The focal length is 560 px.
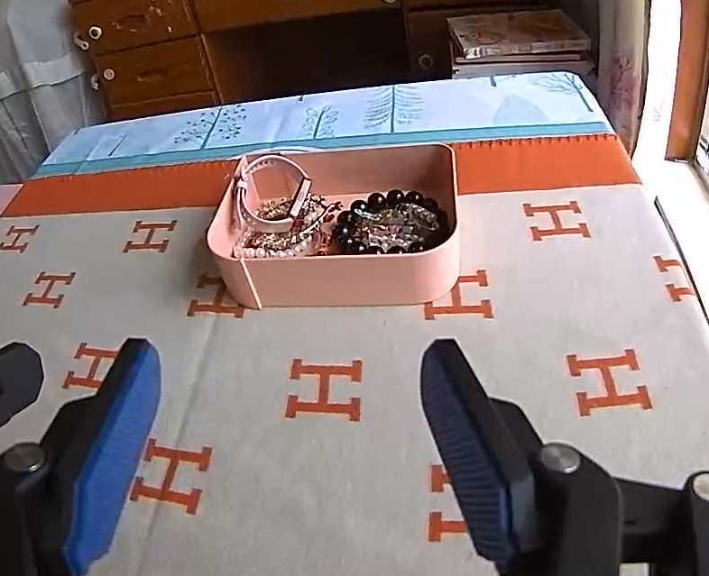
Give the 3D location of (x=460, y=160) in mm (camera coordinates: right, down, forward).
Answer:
(97, -112, 480)

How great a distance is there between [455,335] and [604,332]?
9.9cm

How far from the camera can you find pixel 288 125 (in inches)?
22.66

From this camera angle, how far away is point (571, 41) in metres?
0.857

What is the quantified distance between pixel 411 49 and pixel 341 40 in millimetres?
352

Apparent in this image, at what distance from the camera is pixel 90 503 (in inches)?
2.92

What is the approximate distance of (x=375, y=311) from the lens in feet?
1.236

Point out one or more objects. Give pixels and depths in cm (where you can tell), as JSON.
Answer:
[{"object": "pink-strapped watch", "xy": [274, 189], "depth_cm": 47.4}, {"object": "pink tray", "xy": [350, 284], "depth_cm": 36.8}, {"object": "pearl strand", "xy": [274, 250]}]

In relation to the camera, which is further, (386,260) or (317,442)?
(386,260)

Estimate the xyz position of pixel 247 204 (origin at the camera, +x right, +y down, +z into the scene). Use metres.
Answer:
(-0.088, -0.069, 0.447)

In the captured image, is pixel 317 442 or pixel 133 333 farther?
pixel 133 333

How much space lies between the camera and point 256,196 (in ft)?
1.558

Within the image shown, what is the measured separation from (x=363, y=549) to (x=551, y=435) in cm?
11.9

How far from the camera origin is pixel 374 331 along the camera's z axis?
0.365m

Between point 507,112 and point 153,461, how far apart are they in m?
0.456

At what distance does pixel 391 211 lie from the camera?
0.434 meters

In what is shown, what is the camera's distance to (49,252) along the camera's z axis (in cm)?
48.1

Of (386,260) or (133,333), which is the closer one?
(386,260)
